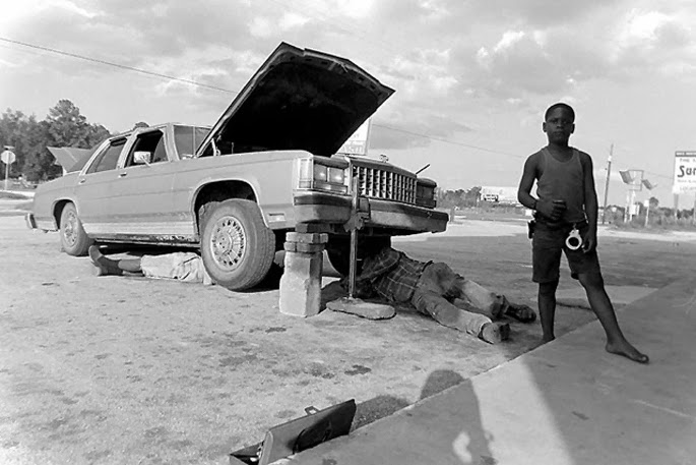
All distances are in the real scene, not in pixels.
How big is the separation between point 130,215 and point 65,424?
429 cm

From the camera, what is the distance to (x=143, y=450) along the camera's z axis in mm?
2006

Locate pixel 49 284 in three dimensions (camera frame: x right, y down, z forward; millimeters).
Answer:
(-3058, 530, 5352)

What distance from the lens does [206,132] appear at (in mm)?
6230

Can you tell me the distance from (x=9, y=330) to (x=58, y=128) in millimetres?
69152

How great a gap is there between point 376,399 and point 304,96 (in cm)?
364

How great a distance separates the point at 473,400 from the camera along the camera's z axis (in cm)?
244

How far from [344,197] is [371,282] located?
110 centimetres

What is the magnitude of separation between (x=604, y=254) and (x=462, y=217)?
95.1 feet

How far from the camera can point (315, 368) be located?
307cm

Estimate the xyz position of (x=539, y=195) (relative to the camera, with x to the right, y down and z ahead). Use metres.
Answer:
(1.33, -0.25, 3.64)

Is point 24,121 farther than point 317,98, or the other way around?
point 24,121

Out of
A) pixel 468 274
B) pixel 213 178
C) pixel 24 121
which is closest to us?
pixel 213 178

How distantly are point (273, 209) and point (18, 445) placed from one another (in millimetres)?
2666

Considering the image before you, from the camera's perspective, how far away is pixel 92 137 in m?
65.4

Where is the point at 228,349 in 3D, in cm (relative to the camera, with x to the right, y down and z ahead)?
(-77, 76, 338)

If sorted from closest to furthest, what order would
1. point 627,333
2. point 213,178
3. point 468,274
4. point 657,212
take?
1. point 627,333
2. point 213,178
3. point 468,274
4. point 657,212

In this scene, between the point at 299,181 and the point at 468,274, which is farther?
the point at 468,274

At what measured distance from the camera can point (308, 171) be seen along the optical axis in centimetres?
416

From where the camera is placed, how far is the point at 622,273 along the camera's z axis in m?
9.05

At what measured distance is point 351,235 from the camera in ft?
15.4

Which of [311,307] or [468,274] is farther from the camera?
[468,274]

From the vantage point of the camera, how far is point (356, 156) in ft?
16.7
